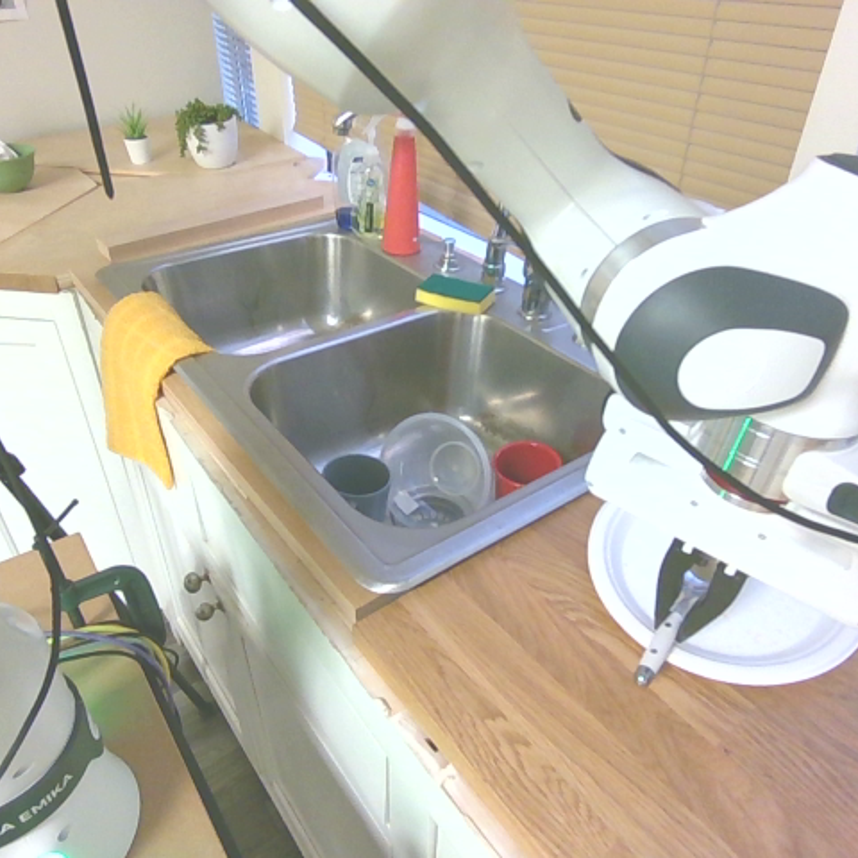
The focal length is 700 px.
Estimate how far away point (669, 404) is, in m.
0.34
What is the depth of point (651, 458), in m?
0.47
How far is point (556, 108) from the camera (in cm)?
36.5
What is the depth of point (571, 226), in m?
0.40
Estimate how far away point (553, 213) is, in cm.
40.5
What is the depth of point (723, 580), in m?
0.48
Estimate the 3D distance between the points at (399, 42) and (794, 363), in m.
0.23
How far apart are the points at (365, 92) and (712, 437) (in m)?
0.29
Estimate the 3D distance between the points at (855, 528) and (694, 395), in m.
0.15
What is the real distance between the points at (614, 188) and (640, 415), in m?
0.15
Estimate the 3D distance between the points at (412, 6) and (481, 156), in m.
0.15
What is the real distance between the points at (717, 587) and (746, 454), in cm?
13.4
